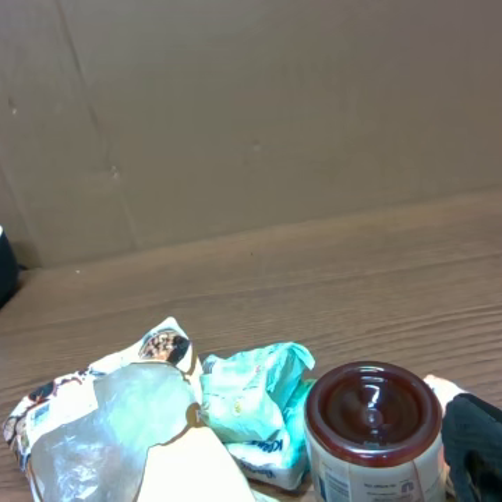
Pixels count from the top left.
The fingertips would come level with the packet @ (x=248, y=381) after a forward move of 166 millimetres.
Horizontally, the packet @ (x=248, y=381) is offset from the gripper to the right.
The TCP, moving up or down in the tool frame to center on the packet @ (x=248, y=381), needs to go 134 millimetres down.
